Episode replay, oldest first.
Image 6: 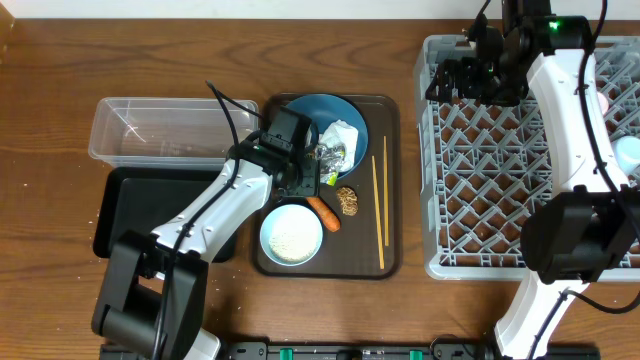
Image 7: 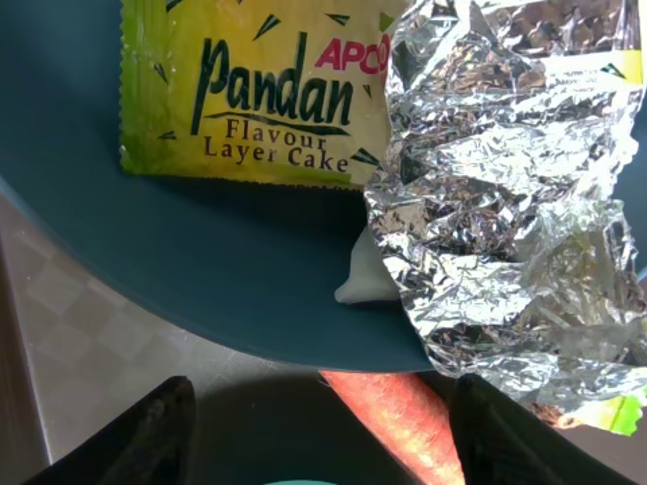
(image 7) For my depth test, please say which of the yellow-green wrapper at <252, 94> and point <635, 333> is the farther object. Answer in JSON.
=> {"answer": "yellow-green wrapper at <252, 94>"}
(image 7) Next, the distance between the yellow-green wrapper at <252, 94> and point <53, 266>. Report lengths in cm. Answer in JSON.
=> {"answer_cm": 7.8}
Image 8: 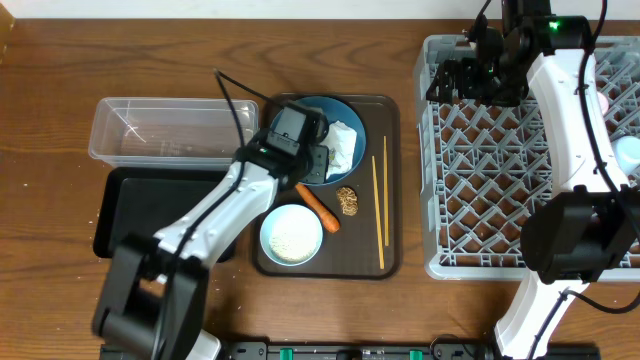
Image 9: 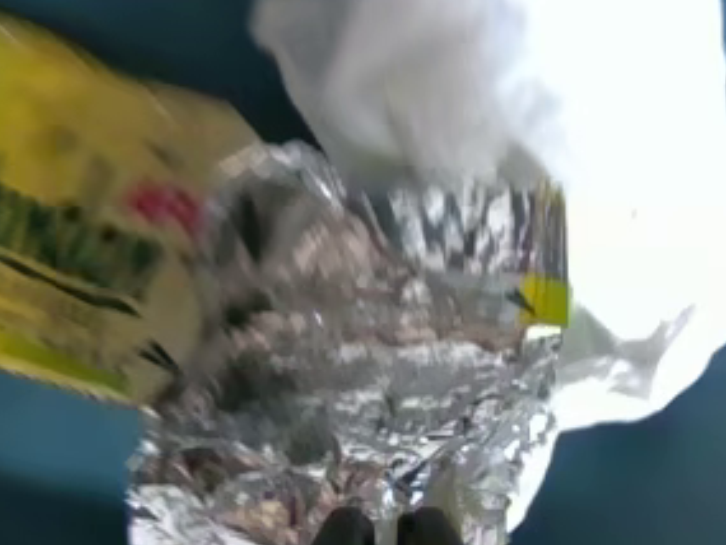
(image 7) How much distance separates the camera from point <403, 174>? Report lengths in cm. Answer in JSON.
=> {"answer_cm": 9.7}
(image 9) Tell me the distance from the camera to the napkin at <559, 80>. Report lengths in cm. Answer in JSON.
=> {"answer_cm": 14.0}
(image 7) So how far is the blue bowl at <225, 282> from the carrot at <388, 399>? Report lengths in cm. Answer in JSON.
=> {"answer_cm": 6.4}
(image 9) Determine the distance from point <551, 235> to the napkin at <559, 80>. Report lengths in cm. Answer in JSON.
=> {"answer_cm": 2.8}
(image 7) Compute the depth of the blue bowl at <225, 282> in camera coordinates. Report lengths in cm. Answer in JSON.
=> {"answer_cm": 10.5}
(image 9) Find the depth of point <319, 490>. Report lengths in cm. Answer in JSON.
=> {"answer_cm": 11.1}
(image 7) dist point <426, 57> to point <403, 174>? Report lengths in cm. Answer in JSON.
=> {"answer_cm": 2.5}
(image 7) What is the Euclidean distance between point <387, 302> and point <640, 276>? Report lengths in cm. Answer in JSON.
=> {"answer_cm": 6.2}
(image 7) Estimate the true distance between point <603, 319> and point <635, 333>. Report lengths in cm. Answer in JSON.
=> {"answer_cm": 0.7}
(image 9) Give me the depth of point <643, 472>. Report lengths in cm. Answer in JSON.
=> {"answer_cm": 14.4}
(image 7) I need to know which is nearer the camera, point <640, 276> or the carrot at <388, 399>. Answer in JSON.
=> {"answer": "point <640, 276>"}
